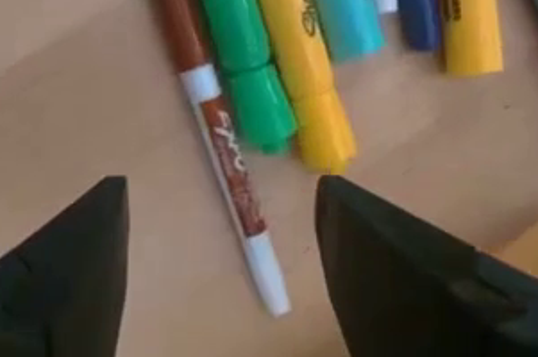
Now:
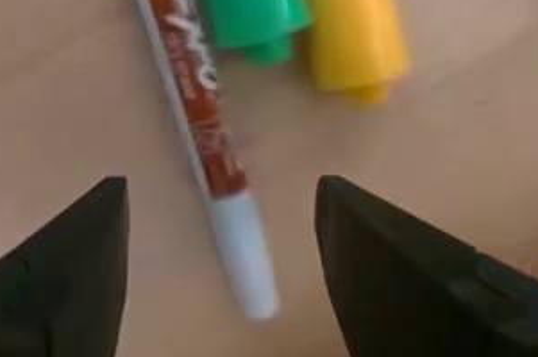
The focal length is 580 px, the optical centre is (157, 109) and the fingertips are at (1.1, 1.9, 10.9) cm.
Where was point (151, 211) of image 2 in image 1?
[206, 246]
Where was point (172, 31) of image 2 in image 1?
[218, 137]
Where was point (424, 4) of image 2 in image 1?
[364, 115]
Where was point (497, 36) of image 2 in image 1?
[412, 132]
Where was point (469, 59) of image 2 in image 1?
[397, 146]
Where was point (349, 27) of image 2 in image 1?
[321, 131]
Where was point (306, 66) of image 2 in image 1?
[299, 156]
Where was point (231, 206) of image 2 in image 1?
[256, 240]
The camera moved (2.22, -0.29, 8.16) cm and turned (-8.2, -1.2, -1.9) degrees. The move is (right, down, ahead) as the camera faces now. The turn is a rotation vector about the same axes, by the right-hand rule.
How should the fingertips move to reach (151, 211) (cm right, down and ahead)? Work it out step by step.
In image 1: (206, 246)
Lens distortion: small
Corrected for the turn = (206, 246) rotated by (8.2, 1.2, 1.9) degrees = (214, 163)
Parallax in x = 214 - 151 = 63 px
Pixels from centre = 214 - 157 = 57 px
Depth = (focal length · move right - pixels from centre · move ahead) / parallax = (580 · 2.22 - 57 · 8.16) / 63 = (1287.6 - 465.12) / 63 = 822.48 / 63 = 13.1 cm
Right of the camera = (x - centre x) · depth / focal length = (151 - 157) · 13.1 / 580 = -0.1 cm
Down from the camera = (y - centre y) · depth / focal length = (211 - 109) · 13.1 / 580 = 2.3 cm
From the fingertips = (right, down, depth) - fingertips = (-0.1, 2.3, 13.1) - (1.1, 1.9, 10.9) = (-1.2, 0.4, 2.2) cm
Is that point where the fingertips would close? no
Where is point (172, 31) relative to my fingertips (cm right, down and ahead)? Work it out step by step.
In image 1: (218, 137)
Lens distortion: small
Corrected for the turn = (218, 137) rotated by (8.2, 1.2, 1.9) degrees = (231, 56)
Parallax in x = 231 - 172 = 59 px
Pixels from centre = 231 - 157 = 74 px
Depth = (focal length · move right - pixels from centre · move ahead) / parallax = (580 · 2.22 - 74 · 8.16) / 59 = (1287.6 - 603.84) / 59 = 683.76 / 59 = 11.6 cm
Right of the camera = (x - centre x) · depth / focal length = (172 - 157) · 11.6 / 580 = 0.3 cm
Down from the camera = (y - centre y) · depth / focal length = (31 - 109) · 11.6 / 580 = -1.6 cm
From the fingertips = (right, down, depth) - fingertips = (0.3, -1.6, 11.6) - (1.1, 1.9, 10.9) = (-0.8, -3.5, 0.7) cm
Is that point where the fingertips would close? no
